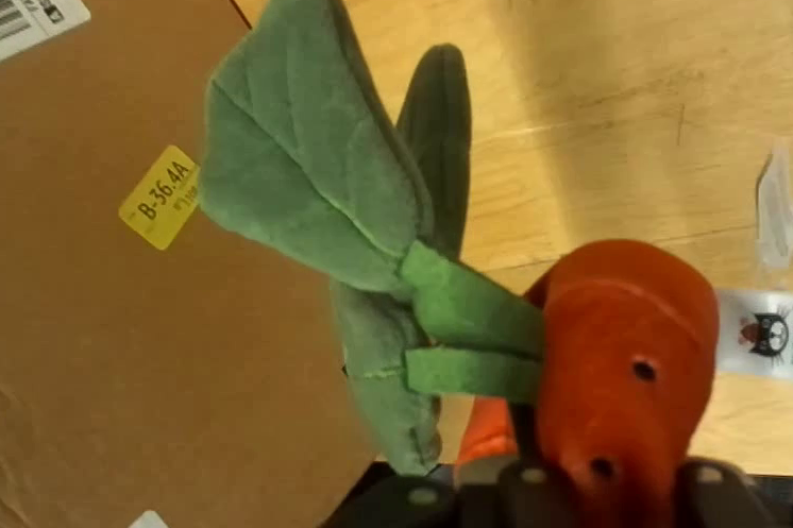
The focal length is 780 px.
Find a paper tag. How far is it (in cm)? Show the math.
Location: (155, 211)
Edges: (143, 179), (189, 215)
Apparent size = sqrt((189 - 143)^2 + (215 - 179)^2) = 58 px
Physical size ≈ 2.5 cm
Distance = focal length * physical size / apparent size = 780 * 2.5 / 58 = 33.6 cm
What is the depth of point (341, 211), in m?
0.154
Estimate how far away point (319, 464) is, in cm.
39.2
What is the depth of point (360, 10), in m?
0.371
